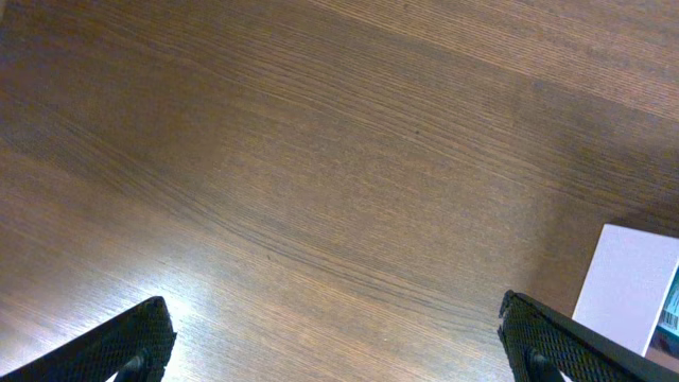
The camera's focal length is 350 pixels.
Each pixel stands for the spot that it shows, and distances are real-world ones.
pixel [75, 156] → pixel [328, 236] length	331 millimeters
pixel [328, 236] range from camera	382 millimeters
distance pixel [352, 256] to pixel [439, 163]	136 millimeters
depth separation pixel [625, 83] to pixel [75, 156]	89 millimeters
